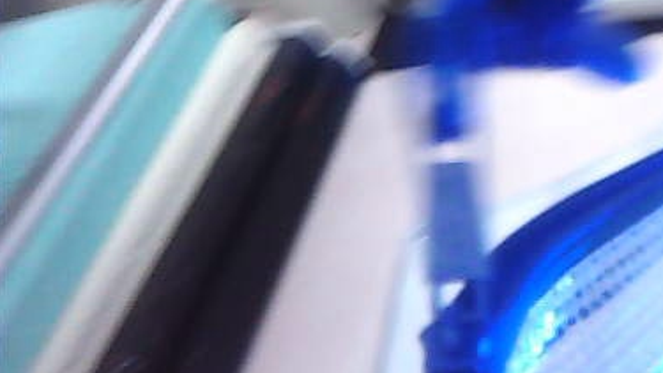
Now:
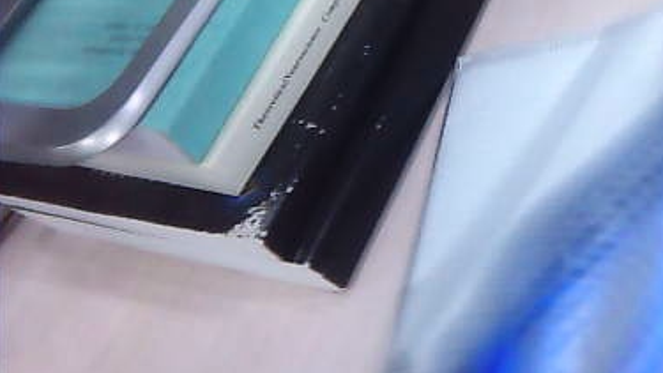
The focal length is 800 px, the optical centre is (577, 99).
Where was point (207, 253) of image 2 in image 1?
out of view
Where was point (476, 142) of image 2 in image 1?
[305, 358]
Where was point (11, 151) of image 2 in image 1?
out of view
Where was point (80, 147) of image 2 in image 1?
out of view
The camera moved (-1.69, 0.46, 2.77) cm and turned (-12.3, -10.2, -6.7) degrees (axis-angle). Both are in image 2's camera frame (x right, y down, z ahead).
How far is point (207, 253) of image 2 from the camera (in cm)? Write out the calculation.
Same point in image 1: out of view, so can't triangulate
Depth ≈ 37.1 cm
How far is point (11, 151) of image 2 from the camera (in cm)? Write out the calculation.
Same point in image 1: out of view, so can't triangulate
Depth ≈ 33.8 cm
